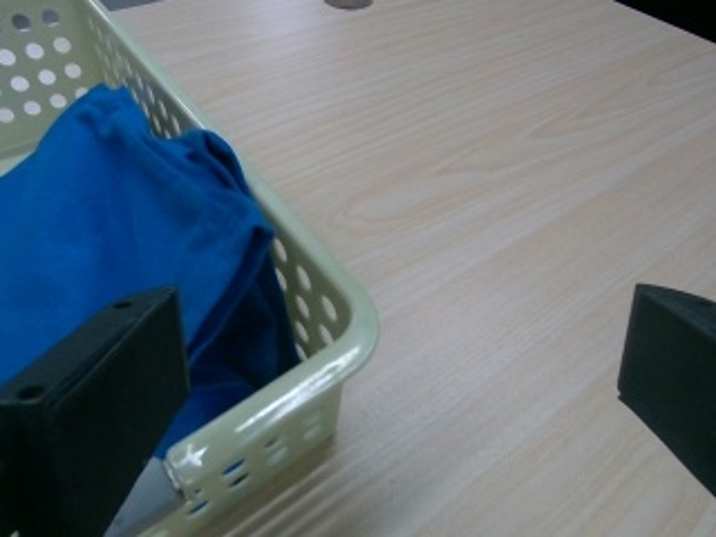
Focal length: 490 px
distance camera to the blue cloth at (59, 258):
20 cm
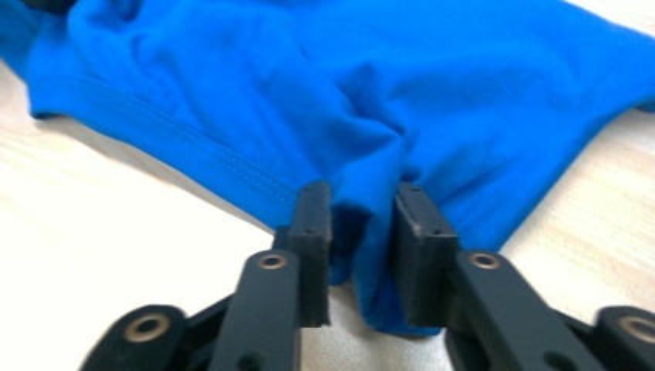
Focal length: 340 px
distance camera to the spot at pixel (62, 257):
11 cm
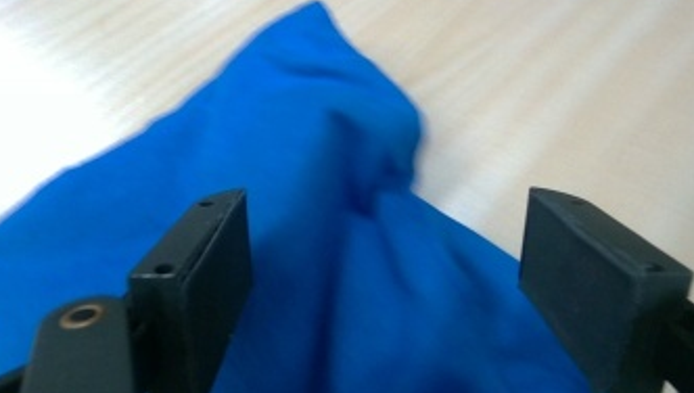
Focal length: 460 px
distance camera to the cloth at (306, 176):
15 cm
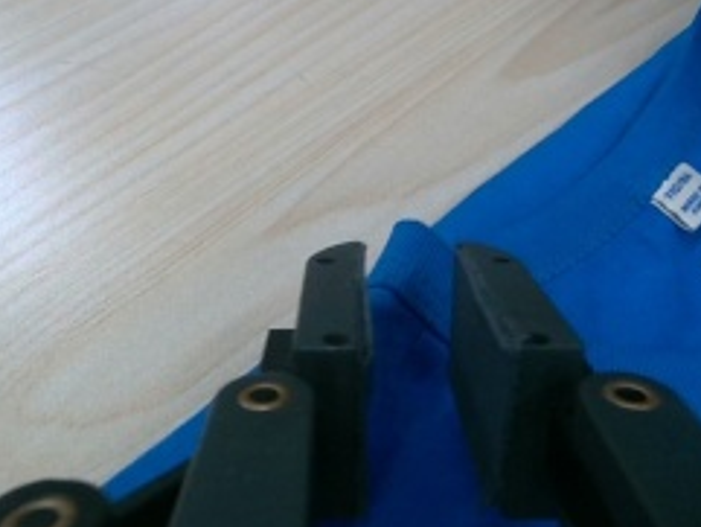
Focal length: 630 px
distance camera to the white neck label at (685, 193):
14 cm
